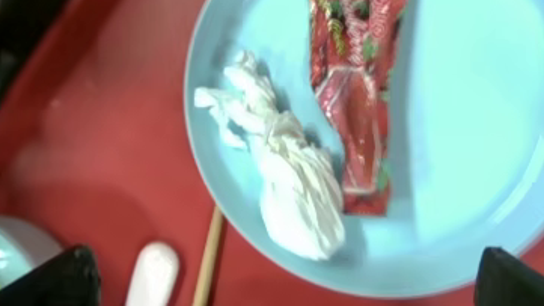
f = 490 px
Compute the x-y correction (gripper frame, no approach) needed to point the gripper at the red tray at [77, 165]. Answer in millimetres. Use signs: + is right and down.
-113, 74
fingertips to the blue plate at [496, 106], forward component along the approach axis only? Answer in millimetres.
137
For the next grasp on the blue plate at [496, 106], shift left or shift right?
right
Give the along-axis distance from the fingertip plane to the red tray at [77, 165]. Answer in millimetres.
149
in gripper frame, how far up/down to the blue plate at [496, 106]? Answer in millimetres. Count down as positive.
32
